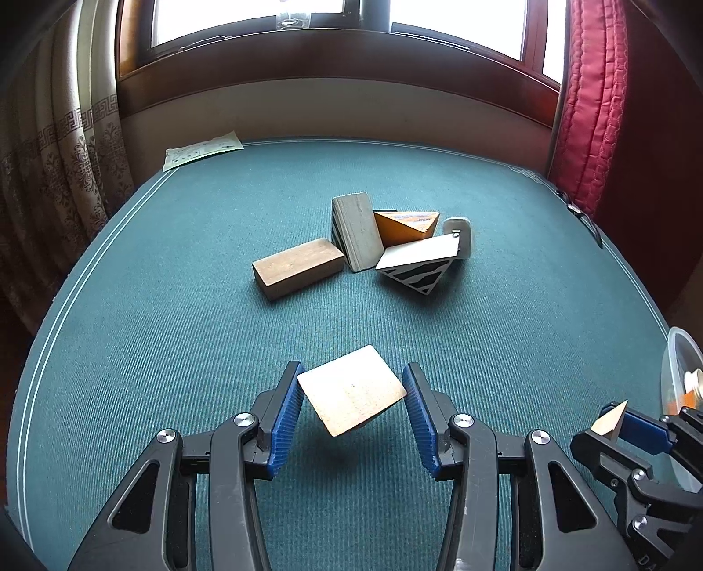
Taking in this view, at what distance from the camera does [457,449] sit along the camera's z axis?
68 millimetres

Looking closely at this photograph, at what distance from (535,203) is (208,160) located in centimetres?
53.3

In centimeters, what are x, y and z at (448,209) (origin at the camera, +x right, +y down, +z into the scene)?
(10.8, -9.8, 27.8)

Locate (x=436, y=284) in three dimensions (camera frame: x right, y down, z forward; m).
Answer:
(0.063, -0.010, 0.196)

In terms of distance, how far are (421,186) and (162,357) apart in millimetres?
326

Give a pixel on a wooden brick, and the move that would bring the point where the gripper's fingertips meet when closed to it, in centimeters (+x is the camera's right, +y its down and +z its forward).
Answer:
(299, 268), offset (-3.4, -5.4, 4.5)

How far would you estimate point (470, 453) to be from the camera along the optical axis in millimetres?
61

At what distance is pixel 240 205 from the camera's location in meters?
0.255

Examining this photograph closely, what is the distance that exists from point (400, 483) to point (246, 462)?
0.260 feet

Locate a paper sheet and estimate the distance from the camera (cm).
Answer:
[202, 149], 37.1 cm

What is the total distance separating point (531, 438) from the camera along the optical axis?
62mm

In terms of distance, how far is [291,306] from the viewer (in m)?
0.172

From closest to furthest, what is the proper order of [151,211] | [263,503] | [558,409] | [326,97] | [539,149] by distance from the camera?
[263,503] → [558,409] → [151,211] → [326,97] → [539,149]

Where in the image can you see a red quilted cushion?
(589, 110)

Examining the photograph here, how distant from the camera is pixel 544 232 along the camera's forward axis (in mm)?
279

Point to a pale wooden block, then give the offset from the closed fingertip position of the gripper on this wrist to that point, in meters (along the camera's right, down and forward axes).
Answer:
[352, 398], offset (0.000, 0.005, -0.028)

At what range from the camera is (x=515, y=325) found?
0.570ft

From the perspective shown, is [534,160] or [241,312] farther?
[534,160]

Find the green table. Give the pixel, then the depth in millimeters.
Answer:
(176, 308), 162 millimeters

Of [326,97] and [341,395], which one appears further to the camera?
[326,97]

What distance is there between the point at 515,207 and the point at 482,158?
21.6cm

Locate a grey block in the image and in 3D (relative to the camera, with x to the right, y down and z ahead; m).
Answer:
(356, 233), at (0.004, -0.047, 0.196)

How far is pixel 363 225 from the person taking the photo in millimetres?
198
